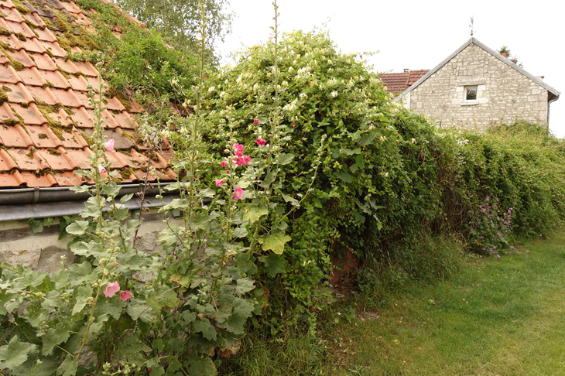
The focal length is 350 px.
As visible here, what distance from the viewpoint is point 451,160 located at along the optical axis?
609 cm

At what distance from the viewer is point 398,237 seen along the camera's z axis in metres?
5.25

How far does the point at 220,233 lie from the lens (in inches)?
89.8

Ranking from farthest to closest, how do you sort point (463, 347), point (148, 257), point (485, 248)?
point (485, 248)
point (463, 347)
point (148, 257)

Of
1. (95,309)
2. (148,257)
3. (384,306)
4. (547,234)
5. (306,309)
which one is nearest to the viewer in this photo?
(95,309)

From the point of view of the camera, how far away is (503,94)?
16.1m

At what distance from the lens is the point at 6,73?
3.10 meters

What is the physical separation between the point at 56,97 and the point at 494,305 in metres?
5.48

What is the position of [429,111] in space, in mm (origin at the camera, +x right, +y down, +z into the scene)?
(7364, -3868, 17704)

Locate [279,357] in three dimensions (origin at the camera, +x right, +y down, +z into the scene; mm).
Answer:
(-22, 1369, 2854)

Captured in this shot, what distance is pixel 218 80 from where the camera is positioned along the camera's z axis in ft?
13.2

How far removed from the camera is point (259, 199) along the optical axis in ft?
8.20

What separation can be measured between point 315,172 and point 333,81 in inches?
35.2

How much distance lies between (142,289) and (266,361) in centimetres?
125

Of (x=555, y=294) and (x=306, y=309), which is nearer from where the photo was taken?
(x=306, y=309)

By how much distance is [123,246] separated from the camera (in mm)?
2025

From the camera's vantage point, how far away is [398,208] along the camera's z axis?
16.2ft

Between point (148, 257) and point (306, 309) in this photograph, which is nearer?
point (148, 257)

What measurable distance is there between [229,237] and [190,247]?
25 centimetres

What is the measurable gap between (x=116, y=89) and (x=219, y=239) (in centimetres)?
260

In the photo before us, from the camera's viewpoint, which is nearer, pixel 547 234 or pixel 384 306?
pixel 384 306

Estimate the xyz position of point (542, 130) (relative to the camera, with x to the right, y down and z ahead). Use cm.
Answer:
(1091, -242, 1476)

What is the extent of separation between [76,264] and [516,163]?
29.1 feet
